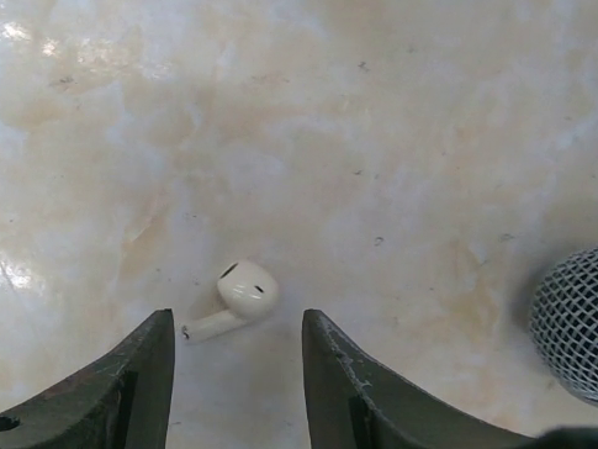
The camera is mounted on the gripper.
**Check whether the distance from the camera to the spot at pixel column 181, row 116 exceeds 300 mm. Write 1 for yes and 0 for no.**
0

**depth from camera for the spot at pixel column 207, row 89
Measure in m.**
It's roughly 0.148 m from the lens.

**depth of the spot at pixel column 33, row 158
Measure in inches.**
Close to 5.5 in.

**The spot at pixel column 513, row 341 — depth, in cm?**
That's 19.3 cm.

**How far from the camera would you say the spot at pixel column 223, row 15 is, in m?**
Roughly 0.146 m.

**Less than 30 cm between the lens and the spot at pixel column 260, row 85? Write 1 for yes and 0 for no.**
1

